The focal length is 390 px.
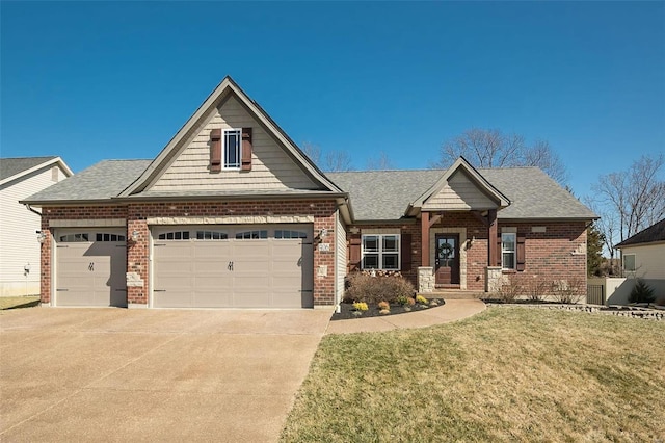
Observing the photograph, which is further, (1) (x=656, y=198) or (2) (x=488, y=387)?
(1) (x=656, y=198)

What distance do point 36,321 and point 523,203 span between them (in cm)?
1845

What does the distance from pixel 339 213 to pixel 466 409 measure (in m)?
8.36

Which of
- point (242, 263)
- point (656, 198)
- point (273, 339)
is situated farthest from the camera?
point (656, 198)

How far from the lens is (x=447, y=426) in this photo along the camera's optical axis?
489 centimetres

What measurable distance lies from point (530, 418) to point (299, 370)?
346 cm

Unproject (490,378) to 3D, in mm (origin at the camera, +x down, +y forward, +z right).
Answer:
(2571, 6332, 2606)

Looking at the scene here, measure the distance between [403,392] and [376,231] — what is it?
461 inches

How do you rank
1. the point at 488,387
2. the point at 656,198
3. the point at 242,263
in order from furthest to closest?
the point at 656,198
the point at 242,263
the point at 488,387

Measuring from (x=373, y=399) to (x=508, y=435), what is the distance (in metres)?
1.75

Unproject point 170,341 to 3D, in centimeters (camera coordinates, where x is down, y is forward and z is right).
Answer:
(256, 822, -345)

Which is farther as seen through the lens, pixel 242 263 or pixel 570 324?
pixel 242 263

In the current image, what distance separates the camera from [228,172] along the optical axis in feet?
40.4

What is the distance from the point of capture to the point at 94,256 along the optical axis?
1288 centimetres

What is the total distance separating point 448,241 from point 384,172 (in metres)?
6.40

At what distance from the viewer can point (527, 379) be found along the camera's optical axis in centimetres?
641

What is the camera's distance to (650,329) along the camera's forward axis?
1044 cm

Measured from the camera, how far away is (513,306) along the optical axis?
12.9 metres

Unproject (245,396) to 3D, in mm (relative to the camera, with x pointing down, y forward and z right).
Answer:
(2490, 5477, -1234)

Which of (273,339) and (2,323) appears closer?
(273,339)

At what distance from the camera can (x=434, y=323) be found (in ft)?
31.4

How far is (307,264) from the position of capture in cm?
1170

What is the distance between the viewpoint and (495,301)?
46.4 feet
